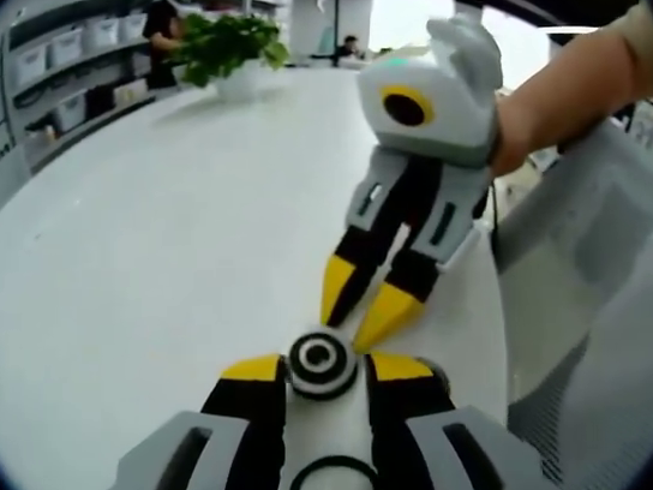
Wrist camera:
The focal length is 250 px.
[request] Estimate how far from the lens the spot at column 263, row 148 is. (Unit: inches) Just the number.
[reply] 14
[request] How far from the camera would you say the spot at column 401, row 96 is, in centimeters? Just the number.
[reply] 11
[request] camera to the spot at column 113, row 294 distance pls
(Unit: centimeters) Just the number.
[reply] 16
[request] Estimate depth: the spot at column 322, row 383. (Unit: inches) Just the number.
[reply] 5
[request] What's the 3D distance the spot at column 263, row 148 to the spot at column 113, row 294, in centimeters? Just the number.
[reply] 29
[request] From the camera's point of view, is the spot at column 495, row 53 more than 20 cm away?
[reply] Nope.
